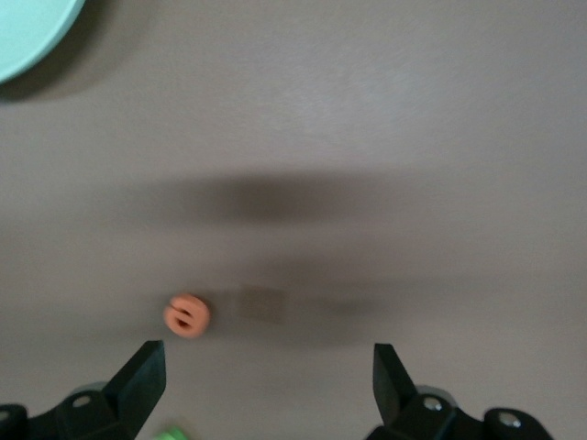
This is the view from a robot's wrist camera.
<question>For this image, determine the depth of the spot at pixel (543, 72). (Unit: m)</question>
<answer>roughly 0.195 m</answer>
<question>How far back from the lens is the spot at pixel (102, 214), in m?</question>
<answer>roughly 0.224 m</answer>
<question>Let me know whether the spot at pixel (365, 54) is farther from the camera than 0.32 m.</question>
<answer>no</answer>
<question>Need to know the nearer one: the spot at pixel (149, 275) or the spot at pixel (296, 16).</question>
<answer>the spot at pixel (296, 16)</answer>
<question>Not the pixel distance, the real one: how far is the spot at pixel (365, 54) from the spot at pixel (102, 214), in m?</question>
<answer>roughly 0.187 m</answer>
